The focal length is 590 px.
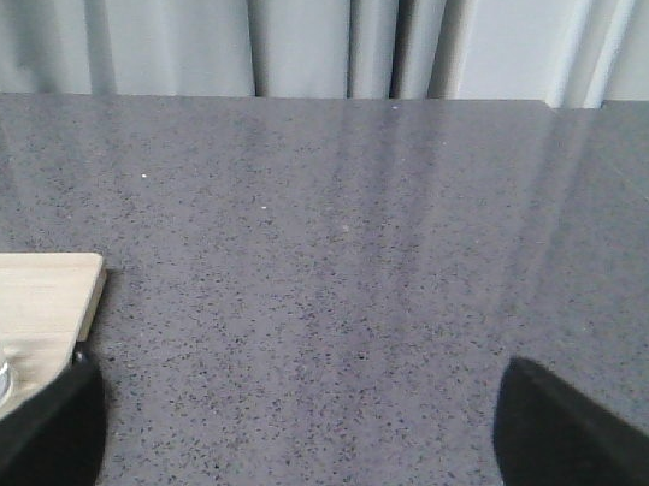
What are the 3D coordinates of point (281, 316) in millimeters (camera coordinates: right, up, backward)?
(-28, -48, -383)

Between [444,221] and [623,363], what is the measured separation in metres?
0.174

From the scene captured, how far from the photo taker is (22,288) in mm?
363

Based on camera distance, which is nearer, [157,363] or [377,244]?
[157,363]

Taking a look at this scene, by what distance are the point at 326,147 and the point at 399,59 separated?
0.190 meters

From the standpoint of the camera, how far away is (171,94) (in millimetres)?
685

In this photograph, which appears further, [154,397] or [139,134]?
[139,134]

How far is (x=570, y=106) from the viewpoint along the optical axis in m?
0.726

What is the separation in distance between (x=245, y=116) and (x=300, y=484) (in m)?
0.447

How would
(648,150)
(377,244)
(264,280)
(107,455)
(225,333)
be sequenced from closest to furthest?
(107,455) → (225,333) → (264,280) → (377,244) → (648,150)

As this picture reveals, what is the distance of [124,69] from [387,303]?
1.516 feet

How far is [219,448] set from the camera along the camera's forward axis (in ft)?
0.985

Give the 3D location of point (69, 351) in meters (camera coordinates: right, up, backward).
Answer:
(-0.141, -0.060, -0.323)

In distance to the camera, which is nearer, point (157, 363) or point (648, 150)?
point (157, 363)

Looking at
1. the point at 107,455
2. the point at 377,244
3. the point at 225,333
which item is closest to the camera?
the point at 107,455

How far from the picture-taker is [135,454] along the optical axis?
29.4 cm

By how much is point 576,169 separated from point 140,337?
0.444 meters

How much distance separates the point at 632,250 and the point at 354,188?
229 mm

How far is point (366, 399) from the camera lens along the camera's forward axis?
33.2cm

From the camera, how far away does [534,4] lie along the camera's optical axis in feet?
2.203

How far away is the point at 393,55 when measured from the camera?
70.8 cm

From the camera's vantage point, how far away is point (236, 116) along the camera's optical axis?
2.112 ft

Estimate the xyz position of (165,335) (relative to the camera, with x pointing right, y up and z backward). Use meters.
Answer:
(-0.098, -0.057, -0.363)
